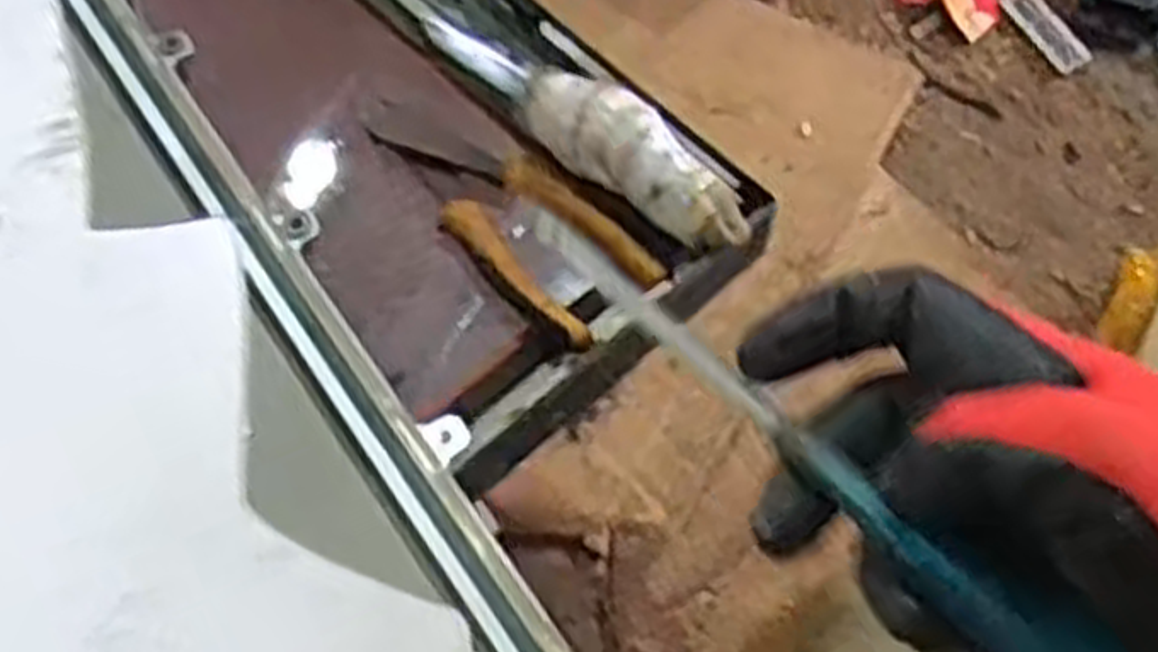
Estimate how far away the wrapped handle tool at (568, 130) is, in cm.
58.1
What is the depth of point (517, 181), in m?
0.573
